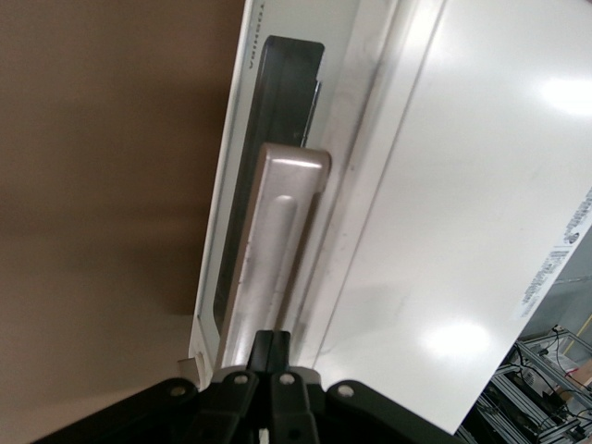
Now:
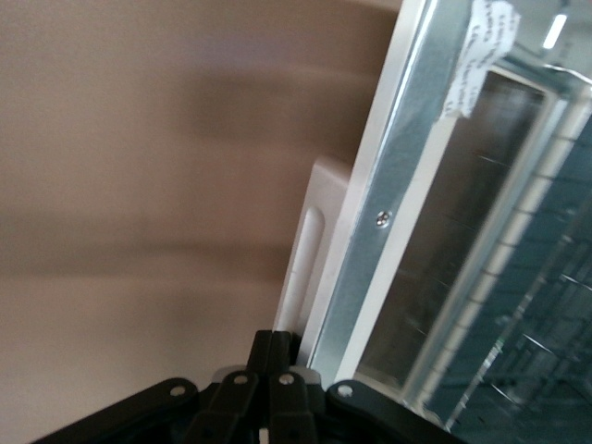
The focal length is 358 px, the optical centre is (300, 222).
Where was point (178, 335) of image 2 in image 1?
out of view
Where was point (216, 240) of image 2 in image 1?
out of view
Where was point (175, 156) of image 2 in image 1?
out of view
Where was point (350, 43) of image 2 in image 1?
out of view
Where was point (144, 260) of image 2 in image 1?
out of view
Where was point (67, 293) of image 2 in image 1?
out of view
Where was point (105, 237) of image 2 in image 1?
out of view
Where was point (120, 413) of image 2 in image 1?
on the gripper
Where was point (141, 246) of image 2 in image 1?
out of view
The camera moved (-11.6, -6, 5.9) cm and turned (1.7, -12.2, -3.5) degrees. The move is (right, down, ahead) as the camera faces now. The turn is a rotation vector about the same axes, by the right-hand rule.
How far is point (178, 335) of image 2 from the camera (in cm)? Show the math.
In image 1: out of view, so can't triangulate
Depth ≈ 25.5 cm
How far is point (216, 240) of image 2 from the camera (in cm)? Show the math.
In image 1: out of view, so can't triangulate
Depth ≈ 22.7 cm
